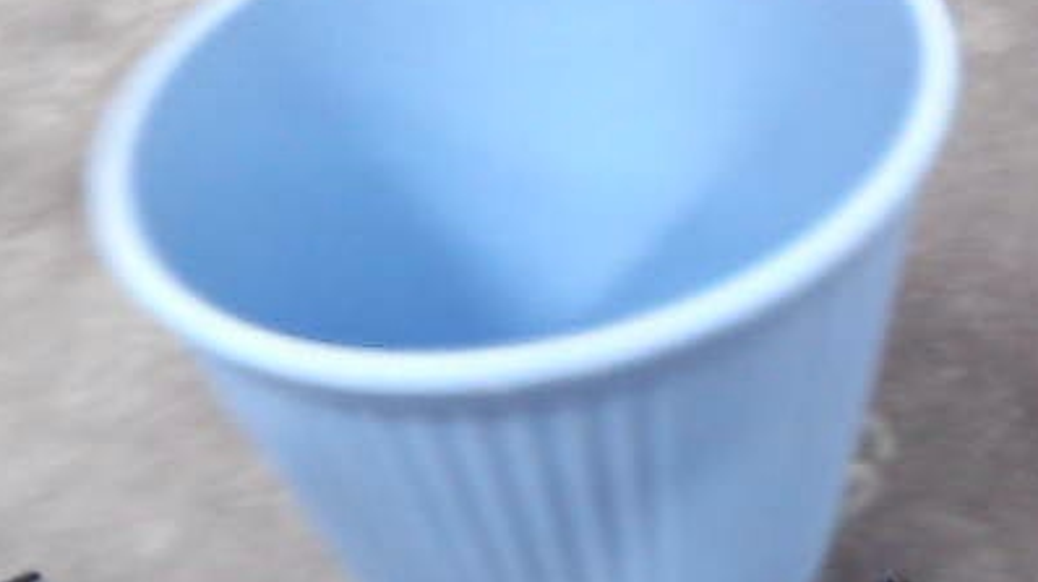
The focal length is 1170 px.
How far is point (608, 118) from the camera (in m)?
0.141
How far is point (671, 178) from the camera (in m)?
0.142
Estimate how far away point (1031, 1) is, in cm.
28.2
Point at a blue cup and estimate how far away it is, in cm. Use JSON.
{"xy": [512, 197], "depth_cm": 14.9}
